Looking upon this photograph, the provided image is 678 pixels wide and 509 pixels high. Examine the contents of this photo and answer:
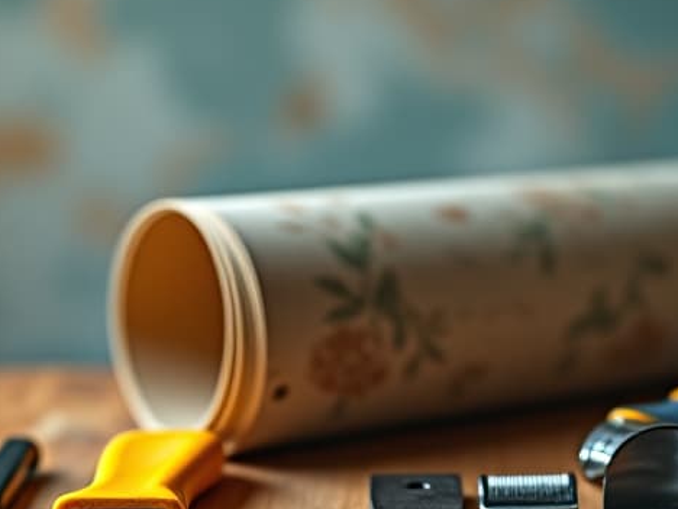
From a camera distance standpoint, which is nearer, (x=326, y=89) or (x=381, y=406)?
(x=381, y=406)

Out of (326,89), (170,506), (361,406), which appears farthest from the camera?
(326,89)

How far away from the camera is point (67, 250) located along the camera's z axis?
1.34 metres

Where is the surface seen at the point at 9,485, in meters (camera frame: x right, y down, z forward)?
(-0.17, 0.12, 0.80)

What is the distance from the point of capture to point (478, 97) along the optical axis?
1309 millimetres

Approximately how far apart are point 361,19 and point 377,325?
481 mm

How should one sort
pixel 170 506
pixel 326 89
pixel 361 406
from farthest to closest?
pixel 326 89
pixel 361 406
pixel 170 506

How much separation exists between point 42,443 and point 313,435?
0.17 m

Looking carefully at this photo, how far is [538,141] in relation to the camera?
1.32 metres

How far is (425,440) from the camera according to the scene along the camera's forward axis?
35.8 inches

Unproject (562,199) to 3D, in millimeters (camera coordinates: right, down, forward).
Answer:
(146, -36, 960)

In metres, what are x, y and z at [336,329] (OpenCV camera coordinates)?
(0.00, 0.04, 0.87)

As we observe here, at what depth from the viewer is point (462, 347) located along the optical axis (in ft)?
2.97

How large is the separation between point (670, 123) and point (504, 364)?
48cm

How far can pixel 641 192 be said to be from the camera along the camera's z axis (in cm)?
98

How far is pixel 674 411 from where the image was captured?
2.65ft

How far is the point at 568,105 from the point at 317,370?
21.0 inches

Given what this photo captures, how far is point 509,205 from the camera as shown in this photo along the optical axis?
945 millimetres

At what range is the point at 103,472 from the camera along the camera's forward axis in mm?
779

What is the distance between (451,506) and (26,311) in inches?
27.5

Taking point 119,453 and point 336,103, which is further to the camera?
point 336,103

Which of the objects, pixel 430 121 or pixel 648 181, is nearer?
pixel 648 181

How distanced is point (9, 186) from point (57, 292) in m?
0.10
